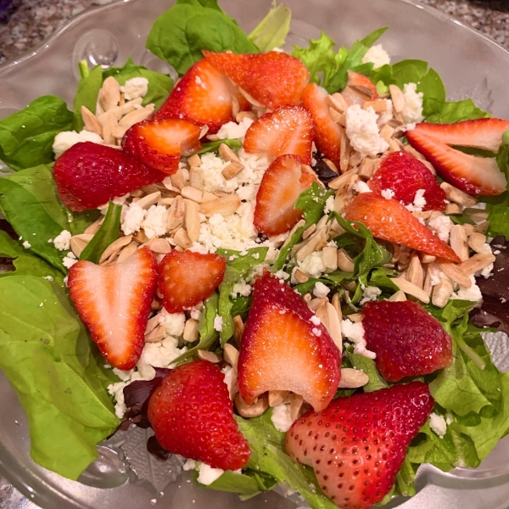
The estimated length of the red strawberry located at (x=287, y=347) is 41 mm.
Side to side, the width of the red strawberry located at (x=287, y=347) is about 27 mm.
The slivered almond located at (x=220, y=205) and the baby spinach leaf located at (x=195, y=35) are 71 mm apart.
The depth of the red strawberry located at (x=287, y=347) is 210 mm.
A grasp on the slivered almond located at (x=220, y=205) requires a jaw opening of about 6 mm.
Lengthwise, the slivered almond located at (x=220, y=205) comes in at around 13 mm.
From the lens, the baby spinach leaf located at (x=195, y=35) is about 263 mm away.
